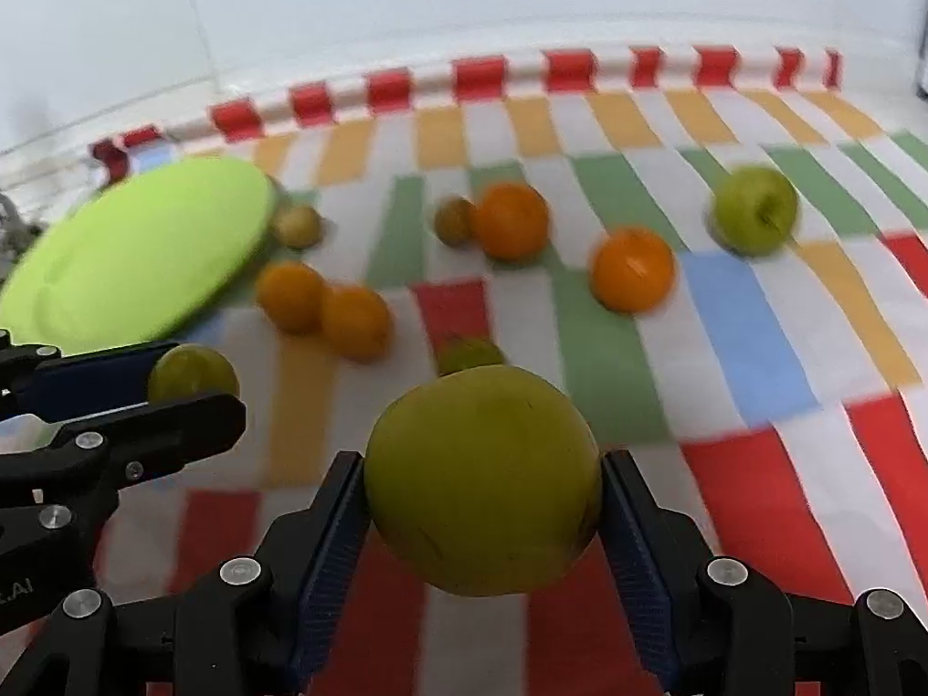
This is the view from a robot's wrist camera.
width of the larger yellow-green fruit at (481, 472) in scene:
4.5 centimetres
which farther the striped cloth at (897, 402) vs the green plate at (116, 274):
The green plate
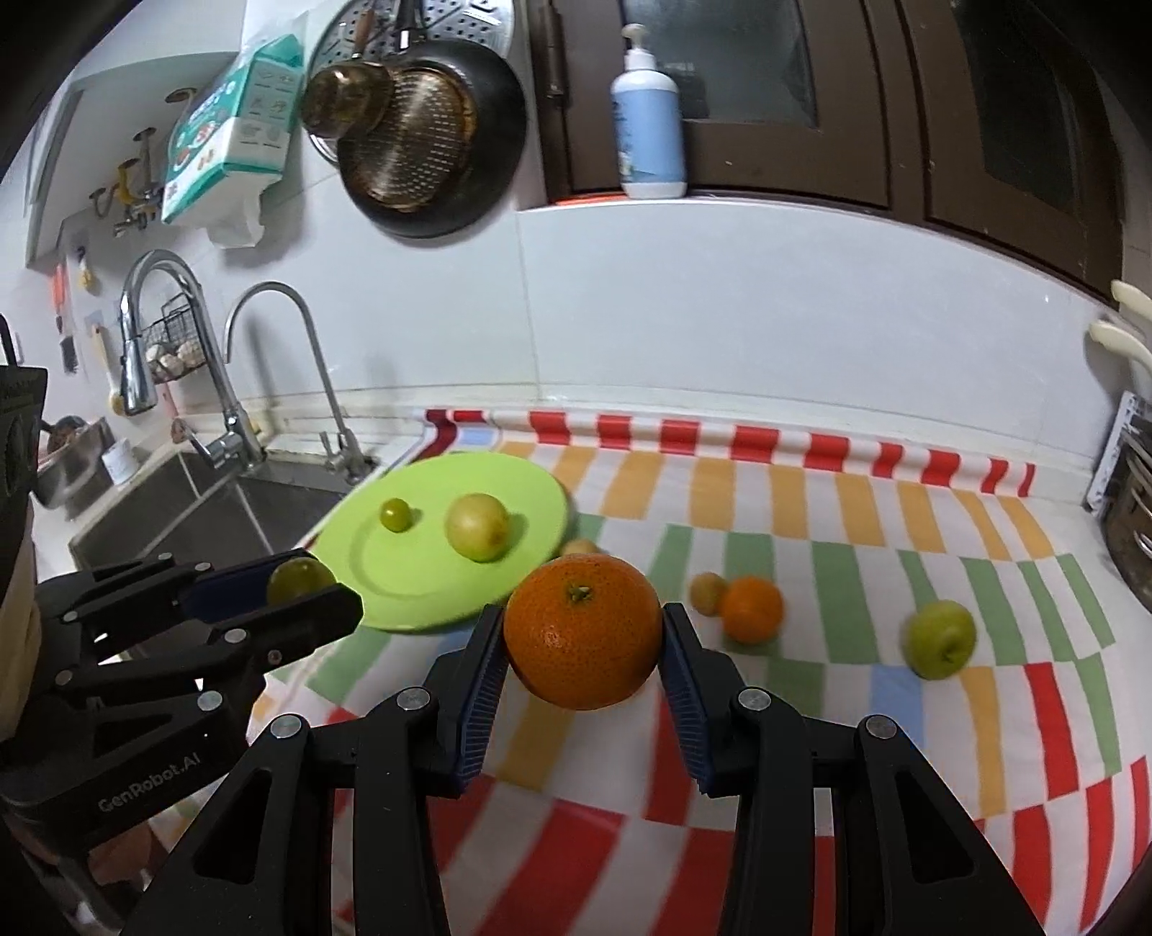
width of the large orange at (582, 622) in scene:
3.9 centimetres
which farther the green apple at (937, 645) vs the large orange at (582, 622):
The green apple
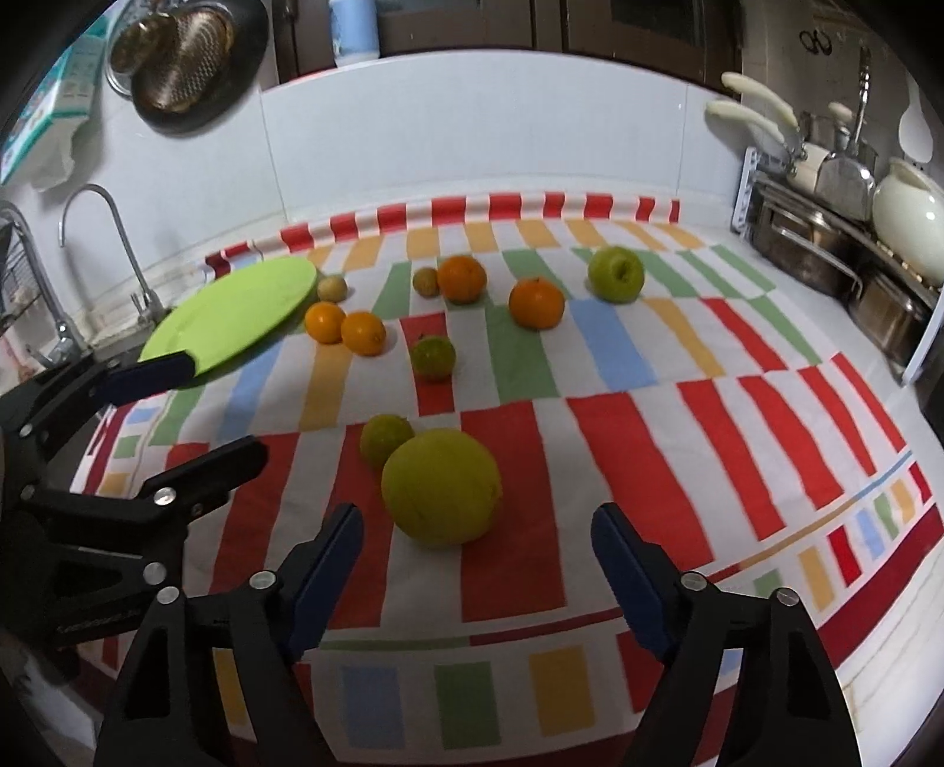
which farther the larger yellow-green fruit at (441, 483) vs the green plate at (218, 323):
The green plate
